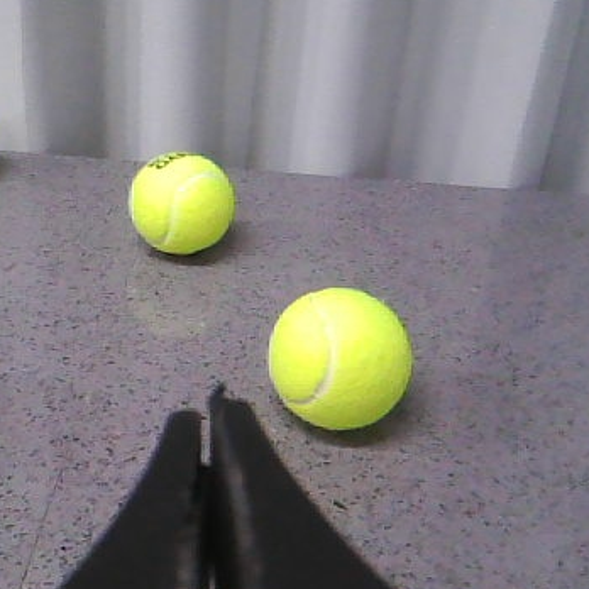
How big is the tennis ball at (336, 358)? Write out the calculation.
True span ≈ 6.5 cm
Endpoints: (269, 358), (412, 358)
Span in pixels = 412 − 269 = 143 px
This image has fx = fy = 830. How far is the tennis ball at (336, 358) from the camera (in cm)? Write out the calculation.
Depth = focal length × true span ÷ span in pixels = 830 × 6.5 ÷ 143 = 37.7 cm
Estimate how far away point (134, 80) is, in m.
0.679
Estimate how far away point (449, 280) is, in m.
0.533
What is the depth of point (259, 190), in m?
0.648
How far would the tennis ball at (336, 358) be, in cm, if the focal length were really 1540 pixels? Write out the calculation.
Depth = focal length × true span ÷ span in pixels = 1540 × 6.5 ÷ 143 = 70.0 cm
